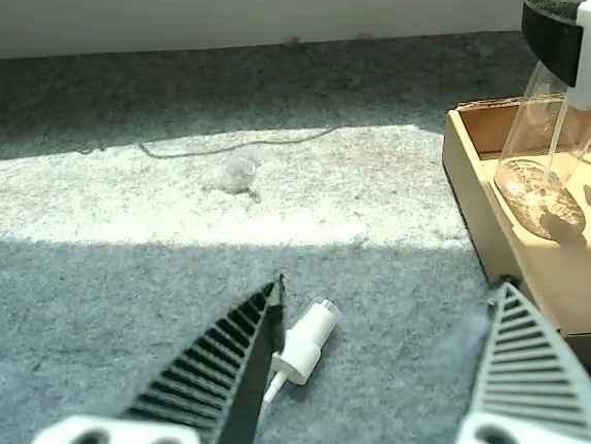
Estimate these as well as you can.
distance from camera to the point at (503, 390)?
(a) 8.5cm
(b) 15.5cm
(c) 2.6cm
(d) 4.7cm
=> (a)
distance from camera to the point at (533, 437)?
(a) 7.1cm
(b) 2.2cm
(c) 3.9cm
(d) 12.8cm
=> (a)
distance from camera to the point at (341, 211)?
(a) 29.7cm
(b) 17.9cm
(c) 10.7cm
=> (a)
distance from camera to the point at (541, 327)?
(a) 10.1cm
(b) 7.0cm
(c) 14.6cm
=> (a)
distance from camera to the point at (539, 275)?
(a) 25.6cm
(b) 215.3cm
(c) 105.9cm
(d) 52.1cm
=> (a)
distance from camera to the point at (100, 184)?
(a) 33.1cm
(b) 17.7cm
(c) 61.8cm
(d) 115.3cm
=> (a)
